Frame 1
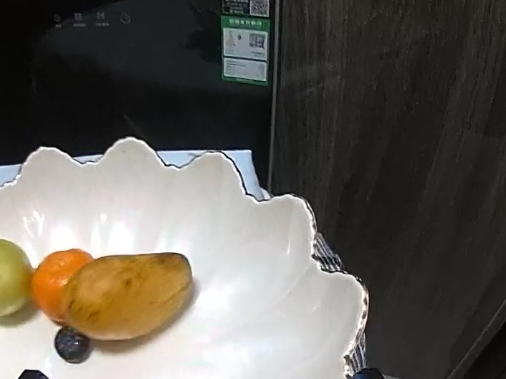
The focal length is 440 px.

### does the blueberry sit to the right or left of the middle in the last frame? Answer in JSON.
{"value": "left"}

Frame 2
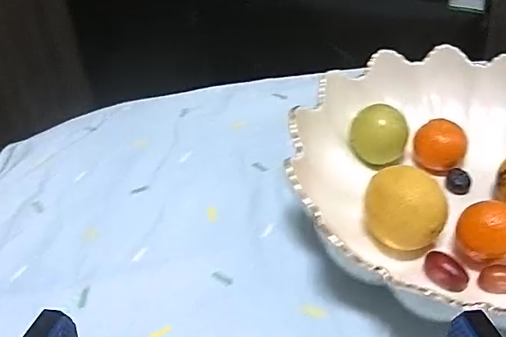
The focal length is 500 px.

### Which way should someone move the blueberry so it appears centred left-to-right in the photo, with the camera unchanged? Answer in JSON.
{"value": "left"}

